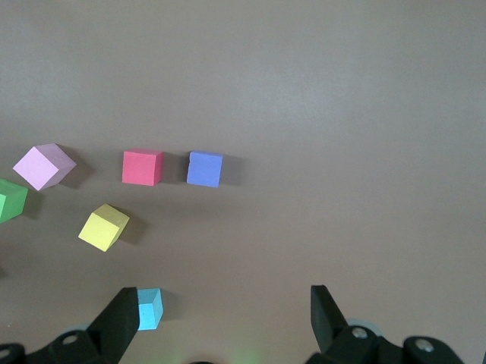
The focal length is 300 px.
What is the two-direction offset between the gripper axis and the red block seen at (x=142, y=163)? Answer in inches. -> Aiming the tool tip at the red block seen at (x=142, y=163) without moving forward requires 6.8 inches to the left and 2.1 inches up.
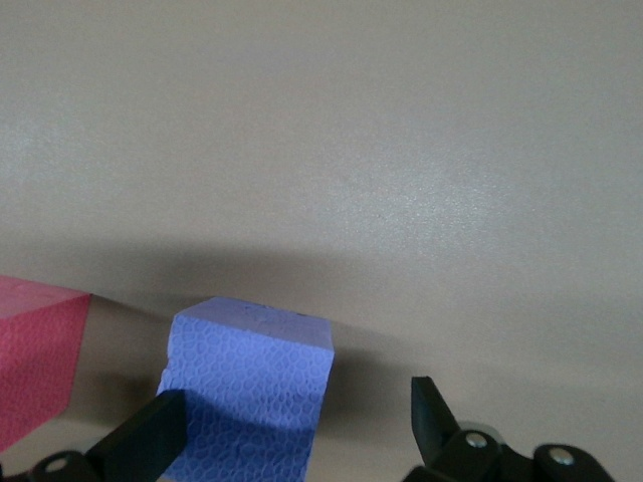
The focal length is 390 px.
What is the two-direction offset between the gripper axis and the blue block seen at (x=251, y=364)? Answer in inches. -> Aiming the tool tip at the blue block seen at (x=251, y=364) without moving forward requires 0.6 inches to the left and 0.7 inches up.
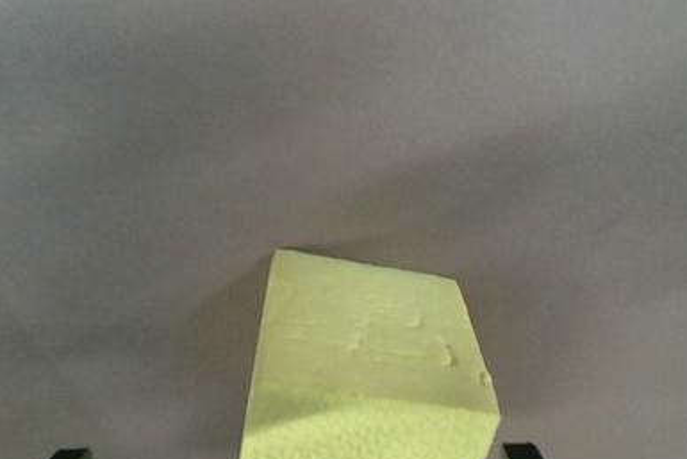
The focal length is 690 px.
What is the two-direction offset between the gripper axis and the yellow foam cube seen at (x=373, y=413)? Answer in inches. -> Aiming the tool tip at the yellow foam cube seen at (x=373, y=413) without moving forward requires 0.7 inches to the right and 0.4 inches up.
